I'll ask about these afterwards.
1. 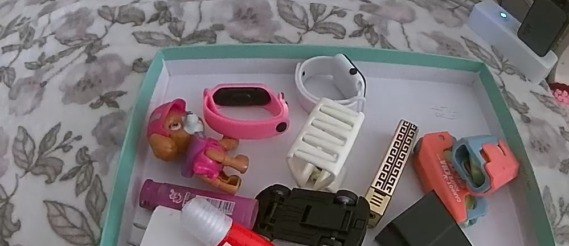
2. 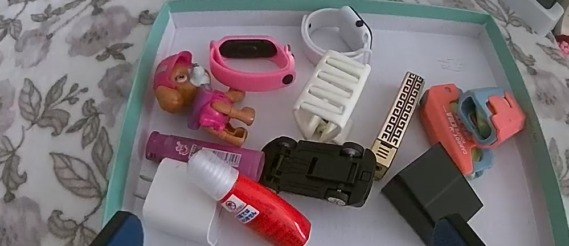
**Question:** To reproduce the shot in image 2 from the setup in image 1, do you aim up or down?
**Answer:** Down

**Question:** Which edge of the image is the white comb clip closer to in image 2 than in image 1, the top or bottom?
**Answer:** Top

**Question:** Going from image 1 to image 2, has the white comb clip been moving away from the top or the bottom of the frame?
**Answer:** The bottom

